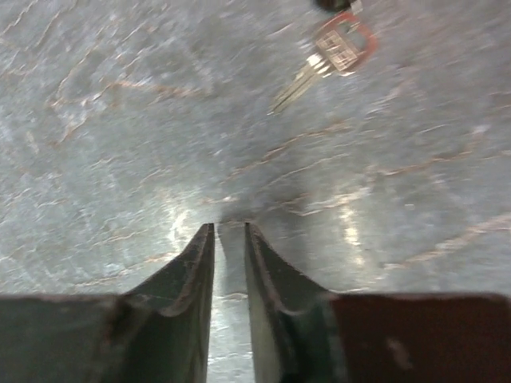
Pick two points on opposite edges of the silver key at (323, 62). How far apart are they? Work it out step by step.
Real span ~ 5.3 cm
Edge pixels: (274, 112), (362, 24)
Span in pixels = sqrt((362 - 274)**2 + (112 - 24)**2) = 124 px
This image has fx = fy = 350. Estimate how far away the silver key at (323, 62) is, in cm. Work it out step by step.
Depth = focal length * real span / span in pixels = 350 * 5.3 / 124 = 15.0 cm
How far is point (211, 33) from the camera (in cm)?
15.8
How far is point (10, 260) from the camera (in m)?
0.182
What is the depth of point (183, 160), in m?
0.164
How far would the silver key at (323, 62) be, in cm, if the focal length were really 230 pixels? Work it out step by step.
Depth = focal length * real span / span in pixels = 230 * 5.3 / 124 = 9.8 cm
